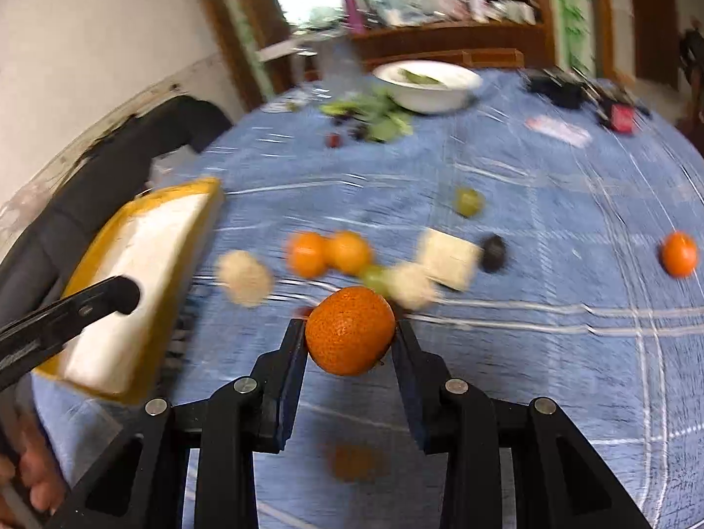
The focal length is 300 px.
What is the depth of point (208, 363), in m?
0.195
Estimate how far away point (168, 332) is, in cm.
22.1
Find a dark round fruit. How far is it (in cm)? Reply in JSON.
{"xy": [495, 252], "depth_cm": 18.3}
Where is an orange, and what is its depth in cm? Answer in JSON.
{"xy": [350, 330], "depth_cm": 10.0}
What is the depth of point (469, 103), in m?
0.403
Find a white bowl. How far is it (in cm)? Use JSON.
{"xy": [448, 96], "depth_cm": 36.0}
